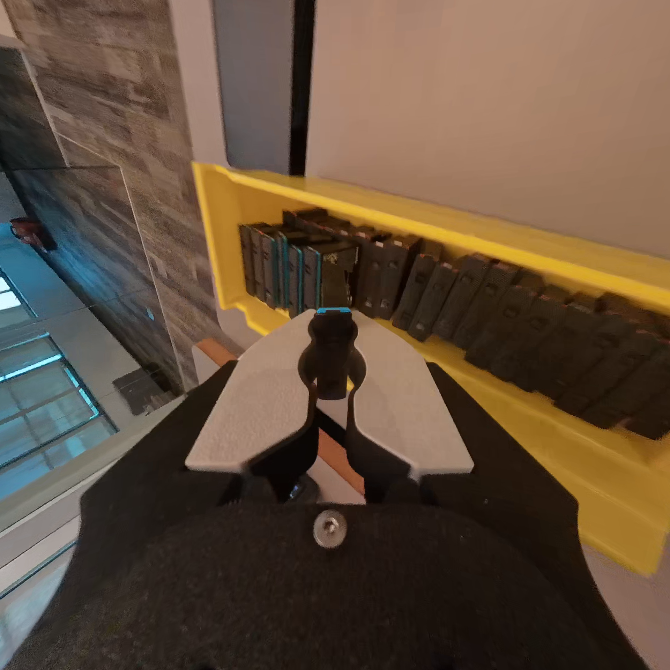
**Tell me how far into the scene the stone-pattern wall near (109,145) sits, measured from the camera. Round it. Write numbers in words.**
seventy-nine inches

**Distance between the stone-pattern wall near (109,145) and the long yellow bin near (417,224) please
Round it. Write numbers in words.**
one hundred twelve inches

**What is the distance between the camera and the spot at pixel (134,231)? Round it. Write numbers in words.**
ninety-five inches

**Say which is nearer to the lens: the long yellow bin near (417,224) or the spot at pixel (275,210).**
the long yellow bin near (417,224)

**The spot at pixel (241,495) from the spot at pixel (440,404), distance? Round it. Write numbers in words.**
two inches

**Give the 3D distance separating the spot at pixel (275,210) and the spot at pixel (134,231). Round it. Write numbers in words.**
one hundred thirteen inches

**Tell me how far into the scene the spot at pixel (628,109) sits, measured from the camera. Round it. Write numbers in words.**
five inches

